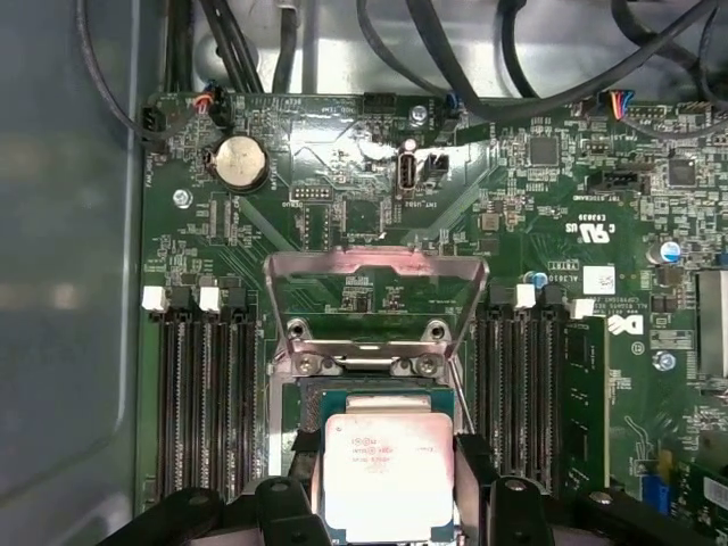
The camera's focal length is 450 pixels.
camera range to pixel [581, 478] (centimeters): 16
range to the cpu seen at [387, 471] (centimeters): 14
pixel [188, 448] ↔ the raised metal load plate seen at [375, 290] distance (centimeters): 10
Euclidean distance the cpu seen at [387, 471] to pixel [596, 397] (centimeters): 8
